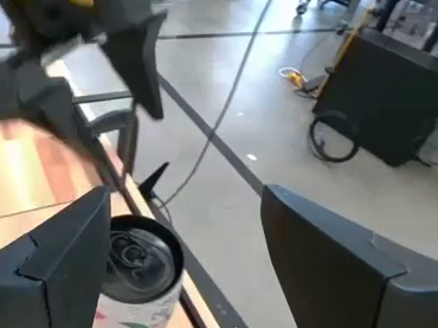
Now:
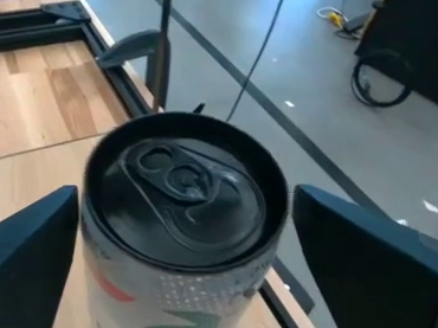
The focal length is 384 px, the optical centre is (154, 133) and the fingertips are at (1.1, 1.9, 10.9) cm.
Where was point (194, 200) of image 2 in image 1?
[136, 266]
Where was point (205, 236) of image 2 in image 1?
[141, 284]
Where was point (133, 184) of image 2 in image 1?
[107, 256]
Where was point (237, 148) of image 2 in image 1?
[161, 235]
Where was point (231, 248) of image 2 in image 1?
[155, 290]
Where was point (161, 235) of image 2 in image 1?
[122, 285]
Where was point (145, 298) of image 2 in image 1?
[110, 317]
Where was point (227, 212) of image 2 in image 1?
[153, 271]
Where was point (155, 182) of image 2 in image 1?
[117, 256]
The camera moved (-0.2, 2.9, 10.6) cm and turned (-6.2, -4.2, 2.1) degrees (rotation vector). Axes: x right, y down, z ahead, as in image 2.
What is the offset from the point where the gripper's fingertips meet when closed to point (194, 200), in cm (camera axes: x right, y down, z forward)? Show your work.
Same point in image 1: (136, 266)
Lens distortion: small, but the parallax is too slight for a reliable depth
Depth by eye: about 9.6 cm
Right of the camera = (x - centre x) * depth / focal length = (194 - 154) * 9.6 / 384 = 1.0 cm
Down from the camera = (y - centre y) * depth / focal length = (200 - 133) * 9.6 / 384 = 1.7 cm
From the fingertips = (right, down, depth) - fingertips = (1.0, 1.7, 9.6) - (1.1, 1.9, 10.9) = (-0.1, -0.2, -1.3) cm
Between the fingers? yes
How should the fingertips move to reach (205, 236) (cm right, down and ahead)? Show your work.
Same point in image 1: (141, 284)
Lens distortion: small
With the camera's turn undone = (141, 284) rotated by (6.2, 4.2, -2.1) degrees = (174, 238)
Shift in x = 174 - 205 = -31 px
Pixels from centre = 174 - 154 = 20 px
Depth = (focal length * move right - pixels from centre * move ahead) / shift = (384 * (-0.2) - 20 * 10.6) / (-31) = (-76.8 - 212) / (-31) = -288.8 / (-31) = 9.3 cm
Right of the camera = (x - centre x) * depth / focal length = (205 - 154) * 9.3 / 384 = 1.2 cm
Down from the camera = (y - centre y) * depth / focal length = (236 - 133) * 9.3 / 384 = 2.5 cm
From the fingertips = (right, down, depth) - fingertips = (1.2, 2.5, 9.3) - (1.1, 1.9, 10.9) = (0.1, 0.6, -1.6) cm
Between the fingers? yes
